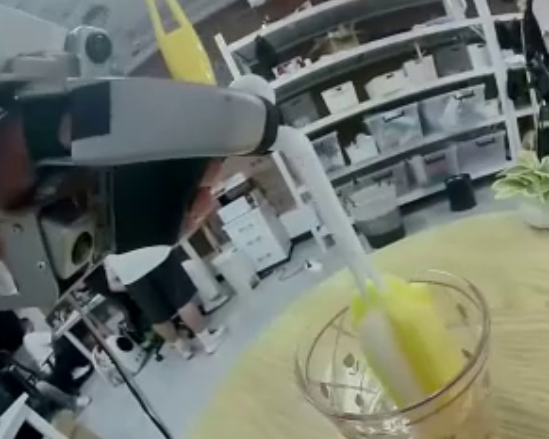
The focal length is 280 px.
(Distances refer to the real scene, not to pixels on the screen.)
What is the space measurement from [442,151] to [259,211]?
5.414 feet

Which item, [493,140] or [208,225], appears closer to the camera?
[493,140]

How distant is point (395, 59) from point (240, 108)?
9.683 ft

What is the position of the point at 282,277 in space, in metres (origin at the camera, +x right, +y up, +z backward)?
(0.053, -0.504, -2.573)

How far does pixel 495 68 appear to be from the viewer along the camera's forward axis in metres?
1.89

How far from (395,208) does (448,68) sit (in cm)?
128.8

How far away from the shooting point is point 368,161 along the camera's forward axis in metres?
2.32

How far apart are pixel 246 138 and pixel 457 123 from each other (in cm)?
246.7

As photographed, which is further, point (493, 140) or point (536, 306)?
point (493, 140)

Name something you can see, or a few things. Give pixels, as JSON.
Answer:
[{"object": "clear glass cup", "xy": [449, 392]}]

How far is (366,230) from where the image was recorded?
6.769 feet

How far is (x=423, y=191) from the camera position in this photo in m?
2.29

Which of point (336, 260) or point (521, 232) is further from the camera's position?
point (336, 260)

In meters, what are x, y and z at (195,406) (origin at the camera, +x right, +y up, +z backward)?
(-0.570, -1.073, -1.593)

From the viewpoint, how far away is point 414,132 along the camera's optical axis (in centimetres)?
216.1

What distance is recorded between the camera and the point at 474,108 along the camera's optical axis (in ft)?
6.40

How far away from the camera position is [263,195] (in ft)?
10.16

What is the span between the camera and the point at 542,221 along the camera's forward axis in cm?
21.2
